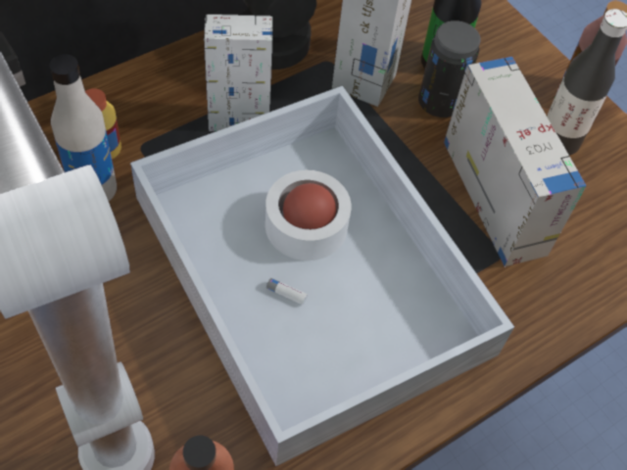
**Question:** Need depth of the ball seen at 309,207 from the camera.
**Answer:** ~43.1 inches.

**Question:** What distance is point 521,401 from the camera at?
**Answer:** ~77.8 inches.

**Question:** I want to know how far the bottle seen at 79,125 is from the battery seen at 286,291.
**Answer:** ~12.2 inches.

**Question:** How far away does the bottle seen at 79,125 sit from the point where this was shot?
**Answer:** ~40.4 inches.

